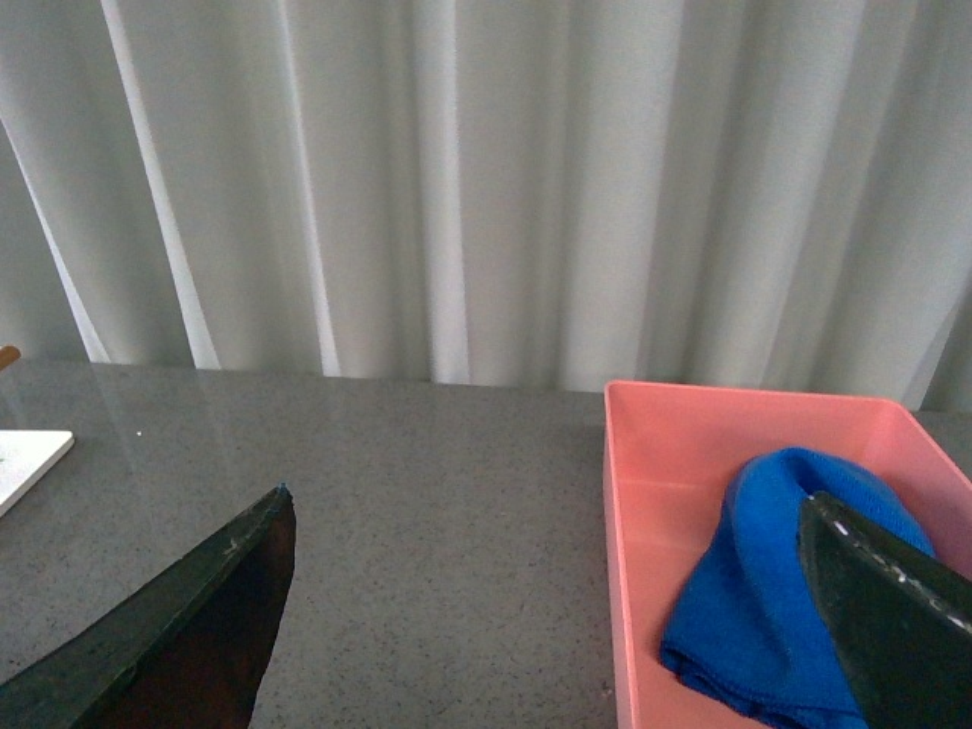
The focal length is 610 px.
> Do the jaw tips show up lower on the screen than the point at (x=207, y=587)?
no
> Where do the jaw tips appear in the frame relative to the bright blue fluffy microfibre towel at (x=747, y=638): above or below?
above
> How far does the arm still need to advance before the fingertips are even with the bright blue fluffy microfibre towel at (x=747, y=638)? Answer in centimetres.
about 17.6 centimetres
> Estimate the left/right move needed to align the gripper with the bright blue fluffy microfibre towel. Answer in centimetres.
16.2 centimetres right
